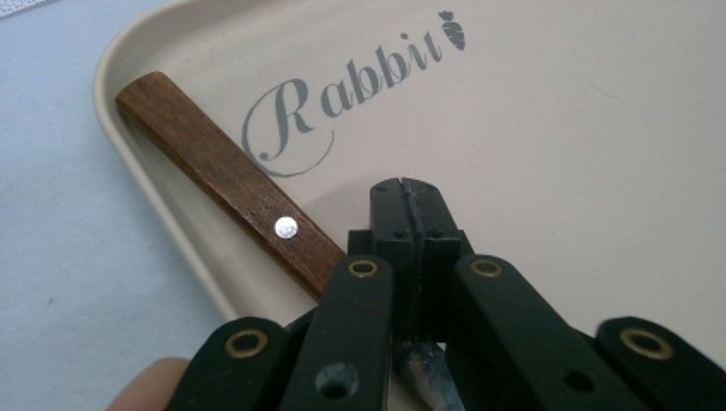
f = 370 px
Q: Where along the depth axis is the spot at column 23, row 297, counting from the camera? Answer in a sentence.
A: It's 9.5 centimeters away.
Q: depth from camera for the brown wooden handle located at column 213, row 172
Answer in a sentence.
A: The camera is 10.3 centimeters from the brown wooden handle located at column 213, row 172.
Q: In the actual world, the brown wooden handle located at column 213, row 172 is how far from the spot at column 327, row 237? Tell me briefly.
A: About 3.7 centimeters apart.
Q: I need to know if the beige rabbit tray located at column 555, row 129 is closer than 8.3 centimeters to the camera. Write 1 for yes and 0 for no.
A: 0
